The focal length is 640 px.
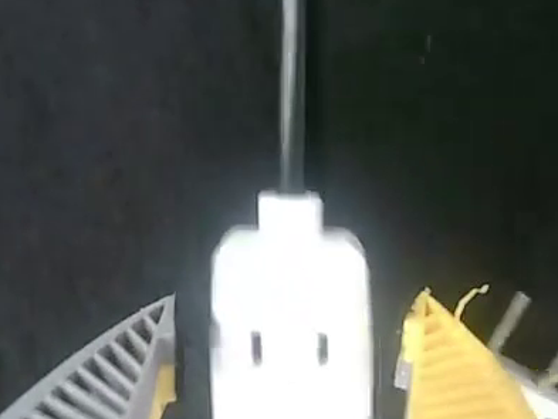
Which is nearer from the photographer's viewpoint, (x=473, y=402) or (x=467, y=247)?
(x=473, y=402)

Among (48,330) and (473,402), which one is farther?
(48,330)

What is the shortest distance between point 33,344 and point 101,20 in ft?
0.230

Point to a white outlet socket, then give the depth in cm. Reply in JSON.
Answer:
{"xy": [290, 361], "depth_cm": 11.6}

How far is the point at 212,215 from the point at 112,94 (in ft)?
0.100

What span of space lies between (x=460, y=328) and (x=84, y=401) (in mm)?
64

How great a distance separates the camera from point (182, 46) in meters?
0.123

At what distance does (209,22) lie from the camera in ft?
0.398

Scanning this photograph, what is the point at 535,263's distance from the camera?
0.413 feet

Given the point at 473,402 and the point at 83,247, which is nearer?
the point at 473,402

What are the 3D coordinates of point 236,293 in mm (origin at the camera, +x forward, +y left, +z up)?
(115, 8, -15)

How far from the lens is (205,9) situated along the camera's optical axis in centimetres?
12.1

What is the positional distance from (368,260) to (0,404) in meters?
0.089

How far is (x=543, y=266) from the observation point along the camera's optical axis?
12.6 cm

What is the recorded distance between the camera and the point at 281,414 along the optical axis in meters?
0.117

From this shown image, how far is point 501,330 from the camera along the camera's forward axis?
0.127m

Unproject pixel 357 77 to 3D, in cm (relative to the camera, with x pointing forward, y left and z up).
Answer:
(12.1, -1.4, 2.4)

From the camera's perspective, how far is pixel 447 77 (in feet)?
0.394
